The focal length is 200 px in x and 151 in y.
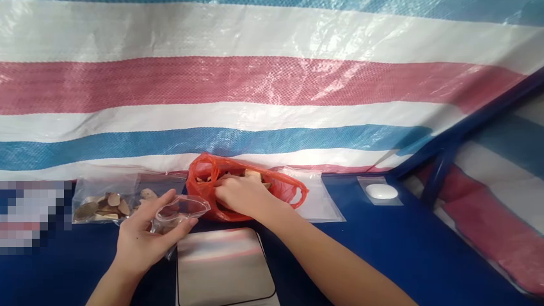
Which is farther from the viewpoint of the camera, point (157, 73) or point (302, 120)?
point (302, 120)

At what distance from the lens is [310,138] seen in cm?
43.6

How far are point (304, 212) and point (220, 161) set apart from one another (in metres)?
0.216

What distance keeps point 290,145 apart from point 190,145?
0.643 feet

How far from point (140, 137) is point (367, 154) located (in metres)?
0.485

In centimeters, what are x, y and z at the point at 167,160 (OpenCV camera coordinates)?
(-20.7, 1.7, 38.0)

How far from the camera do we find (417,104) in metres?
0.452

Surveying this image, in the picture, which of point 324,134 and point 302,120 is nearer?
point 302,120

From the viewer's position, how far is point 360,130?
0.471 meters

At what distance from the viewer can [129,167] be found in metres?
0.363

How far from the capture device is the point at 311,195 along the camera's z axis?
45.5cm

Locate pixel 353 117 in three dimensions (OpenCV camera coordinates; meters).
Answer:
(0.136, -0.078, 0.412)

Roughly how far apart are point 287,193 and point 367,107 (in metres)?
0.239

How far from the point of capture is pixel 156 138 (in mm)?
334

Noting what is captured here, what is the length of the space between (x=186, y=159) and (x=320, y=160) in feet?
1.010

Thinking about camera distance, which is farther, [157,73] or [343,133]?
[343,133]

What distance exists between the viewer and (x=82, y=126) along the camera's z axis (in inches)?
10.07

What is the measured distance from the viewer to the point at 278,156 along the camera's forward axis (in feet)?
1.489

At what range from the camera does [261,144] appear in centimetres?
39.7

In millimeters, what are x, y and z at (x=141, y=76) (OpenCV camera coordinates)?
(-157, -122, 245)

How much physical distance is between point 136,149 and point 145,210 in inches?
7.25
